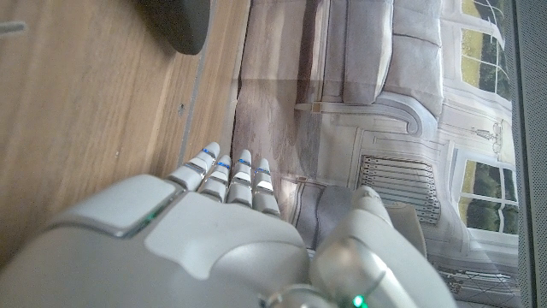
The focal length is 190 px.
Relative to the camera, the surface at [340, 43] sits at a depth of 19.9 inches.
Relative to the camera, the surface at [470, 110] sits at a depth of 20.1 inches.
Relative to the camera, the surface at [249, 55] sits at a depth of 21.6 inches.
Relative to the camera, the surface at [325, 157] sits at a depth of 20.1 inches.
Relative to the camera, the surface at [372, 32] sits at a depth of 19.8 inches.
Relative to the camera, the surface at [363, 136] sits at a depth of 18.8 inches.
